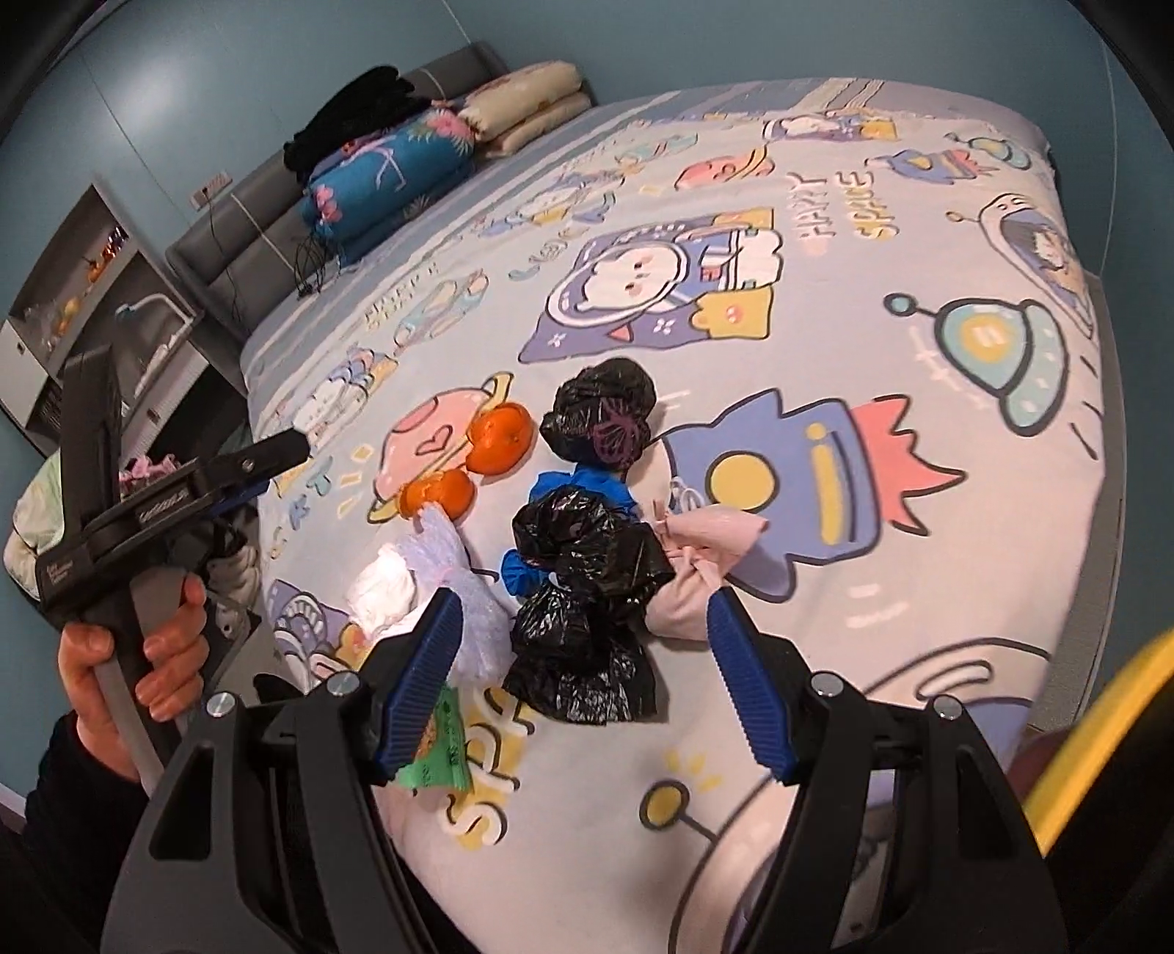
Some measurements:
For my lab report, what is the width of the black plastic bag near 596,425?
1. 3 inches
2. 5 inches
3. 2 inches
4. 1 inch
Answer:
1.
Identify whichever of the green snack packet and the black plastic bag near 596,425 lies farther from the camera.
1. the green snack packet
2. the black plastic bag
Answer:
2.
